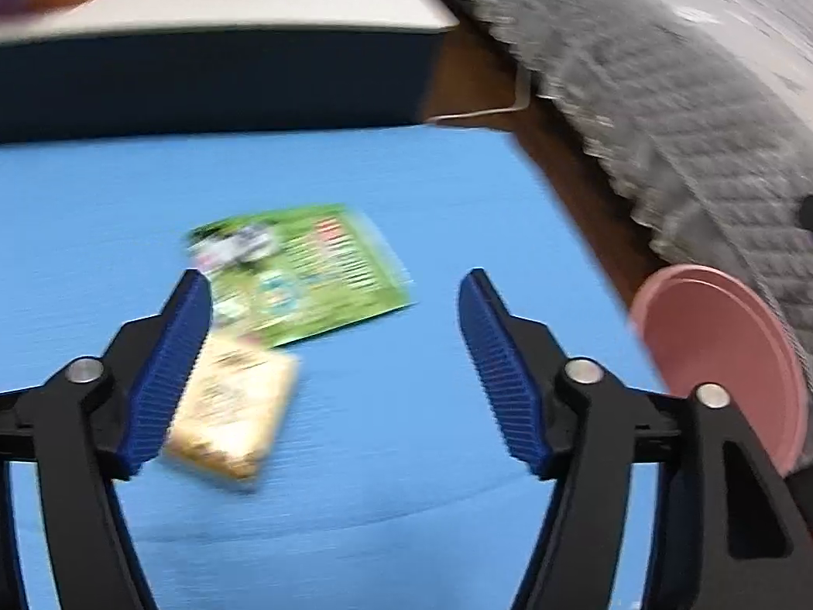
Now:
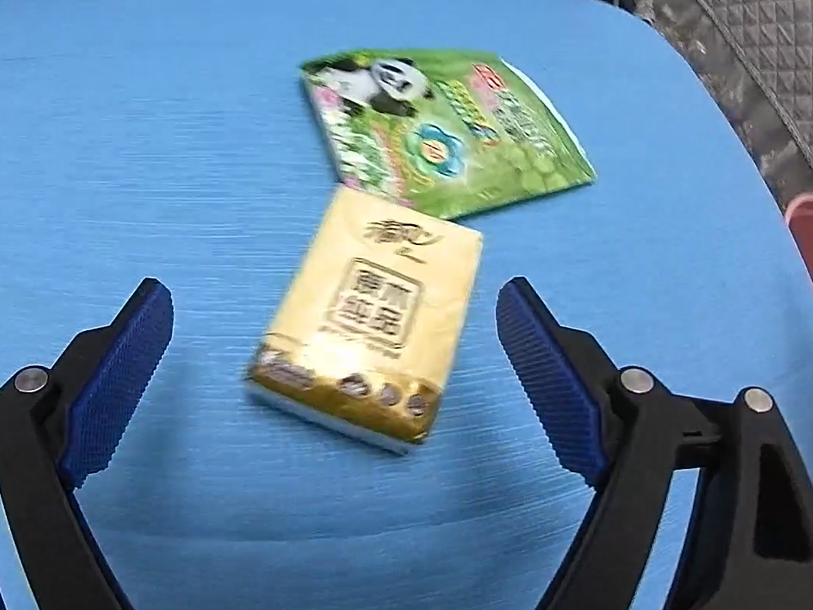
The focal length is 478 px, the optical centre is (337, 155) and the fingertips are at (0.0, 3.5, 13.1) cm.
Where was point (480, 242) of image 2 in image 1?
[298, 361]
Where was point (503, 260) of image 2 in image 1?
[322, 371]
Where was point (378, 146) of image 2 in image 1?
[235, 296]
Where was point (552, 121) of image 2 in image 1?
[381, 260]
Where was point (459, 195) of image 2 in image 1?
[289, 328]
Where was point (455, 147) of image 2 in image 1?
[293, 292]
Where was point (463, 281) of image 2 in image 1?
[282, 388]
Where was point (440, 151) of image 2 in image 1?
[281, 296]
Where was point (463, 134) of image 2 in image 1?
[299, 281]
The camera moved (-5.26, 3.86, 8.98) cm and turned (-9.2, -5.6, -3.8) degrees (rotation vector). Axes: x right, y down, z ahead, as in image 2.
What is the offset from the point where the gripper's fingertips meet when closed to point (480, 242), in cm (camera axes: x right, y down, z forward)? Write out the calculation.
Same point in image 1: (298, 361)
Lens distortion: too large to triangulate
Depth ≈ 14.9 cm
Right of the camera ≈ 4.7 cm
Down from the camera ≈ 2.8 cm
Offset = (right, down, depth) − fingertips = (4.7, 2.8, 14.9) − (0.0, 3.5, 13.1) = (4.7, -0.7, 1.8) cm
Between the fingers? no
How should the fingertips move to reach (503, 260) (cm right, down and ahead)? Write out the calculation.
Same point in image 1: (322, 371)
Lens distortion: too large to triangulate
Depth ≈ 17.4 cm
Right of the camera ≈ 6.4 cm
Down from the camera ≈ 4.0 cm
Offset = (right, down, depth) − fingertips = (6.4, 4.0, 17.4) − (0.0, 3.5, 13.1) = (6.4, 0.5, 4.3) cm
Between the fingers? no
